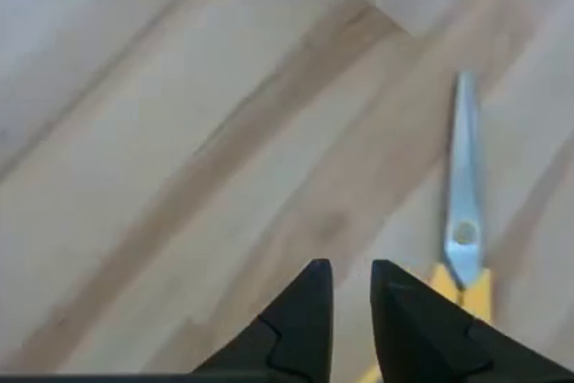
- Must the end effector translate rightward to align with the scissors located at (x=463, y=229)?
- yes
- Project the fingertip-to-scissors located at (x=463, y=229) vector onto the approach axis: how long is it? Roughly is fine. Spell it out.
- ten centimetres
